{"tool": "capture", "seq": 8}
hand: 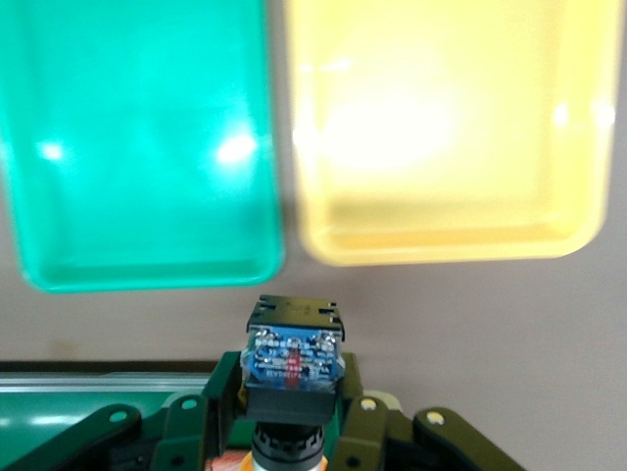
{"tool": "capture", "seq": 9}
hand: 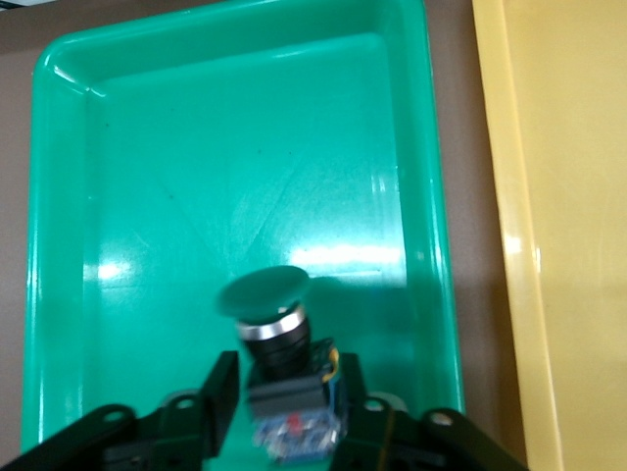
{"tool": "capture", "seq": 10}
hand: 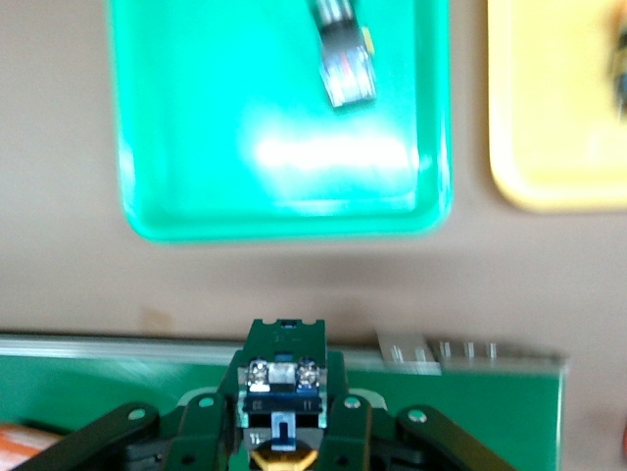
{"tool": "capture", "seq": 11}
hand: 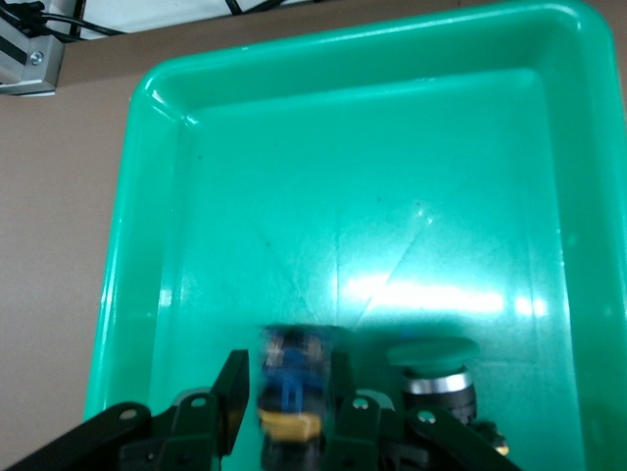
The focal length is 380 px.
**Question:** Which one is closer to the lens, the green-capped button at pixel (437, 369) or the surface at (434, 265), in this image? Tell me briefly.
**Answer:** The green-capped button at pixel (437, 369) is in front.

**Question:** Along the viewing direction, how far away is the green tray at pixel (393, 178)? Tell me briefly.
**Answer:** I'd estimate 7.9 inches.

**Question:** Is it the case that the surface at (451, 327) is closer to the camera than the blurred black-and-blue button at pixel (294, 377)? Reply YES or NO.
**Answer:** NO

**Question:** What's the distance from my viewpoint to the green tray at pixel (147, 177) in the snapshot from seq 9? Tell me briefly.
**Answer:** The green tray at pixel (147, 177) in the snapshot from seq 9 sits about 9.9 inches away.

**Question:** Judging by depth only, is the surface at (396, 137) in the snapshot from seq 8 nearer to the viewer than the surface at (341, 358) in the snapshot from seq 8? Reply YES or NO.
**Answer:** NO

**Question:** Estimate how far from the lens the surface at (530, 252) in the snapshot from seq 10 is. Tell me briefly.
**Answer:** I'd estimate 11.4 inches.

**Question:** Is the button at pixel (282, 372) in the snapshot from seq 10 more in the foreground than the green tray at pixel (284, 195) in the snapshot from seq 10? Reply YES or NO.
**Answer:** YES

